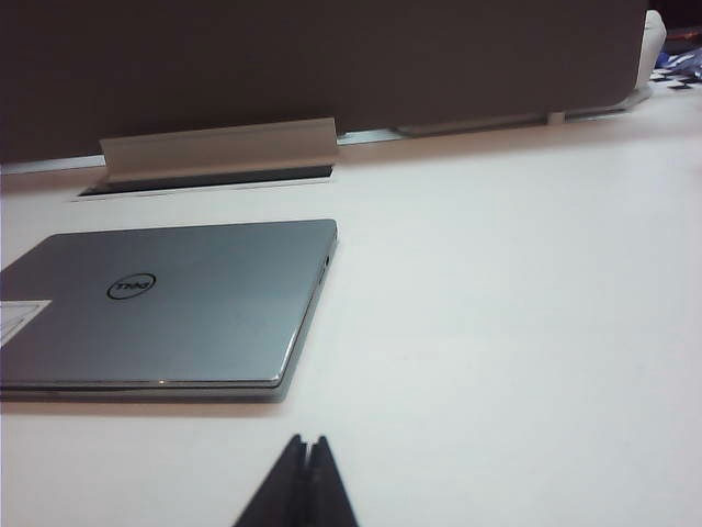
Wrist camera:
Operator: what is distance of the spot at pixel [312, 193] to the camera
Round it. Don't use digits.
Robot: Sixty-two centimetres
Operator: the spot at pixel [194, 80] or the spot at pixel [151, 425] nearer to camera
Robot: The spot at pixel [151, 425]
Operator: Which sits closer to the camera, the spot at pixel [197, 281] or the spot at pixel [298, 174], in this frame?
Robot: The spot at pixel [197, 281]
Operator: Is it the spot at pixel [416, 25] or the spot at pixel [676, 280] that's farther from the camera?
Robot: The spot at pixel [416, 25]
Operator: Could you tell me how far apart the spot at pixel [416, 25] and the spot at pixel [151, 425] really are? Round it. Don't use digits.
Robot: Fifty-eight centimetres
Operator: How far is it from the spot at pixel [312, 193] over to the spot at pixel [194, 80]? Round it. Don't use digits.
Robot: Twenty-eight centimetres
